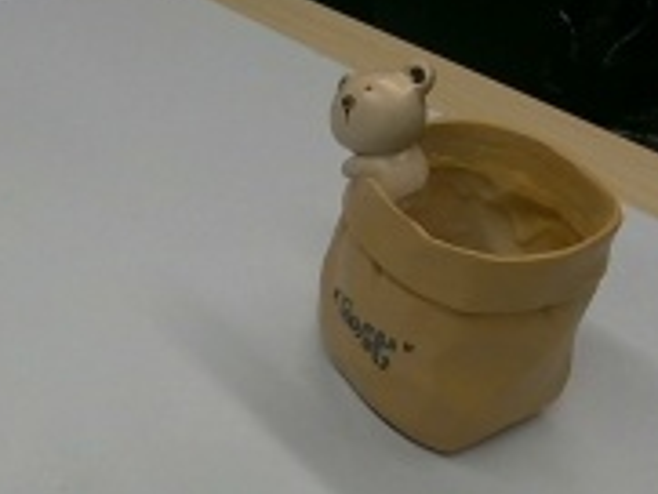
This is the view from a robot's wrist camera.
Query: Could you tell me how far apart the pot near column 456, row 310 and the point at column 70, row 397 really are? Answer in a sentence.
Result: That's roughly 128 millimetres.
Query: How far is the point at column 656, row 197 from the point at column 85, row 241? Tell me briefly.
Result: Approximately 290 millimetres.
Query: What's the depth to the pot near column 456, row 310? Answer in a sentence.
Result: I'd estimate 213 millimetres.
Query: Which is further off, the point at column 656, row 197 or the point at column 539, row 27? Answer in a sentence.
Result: The point at column 539, row 27 is farther.
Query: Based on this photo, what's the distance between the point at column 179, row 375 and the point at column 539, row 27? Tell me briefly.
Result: Just about 1602 millimetres.
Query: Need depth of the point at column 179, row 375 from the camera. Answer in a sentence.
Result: It's about 263 millimetres away.
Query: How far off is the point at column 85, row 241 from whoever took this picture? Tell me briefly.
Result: Somewhere near 323 millimetres.
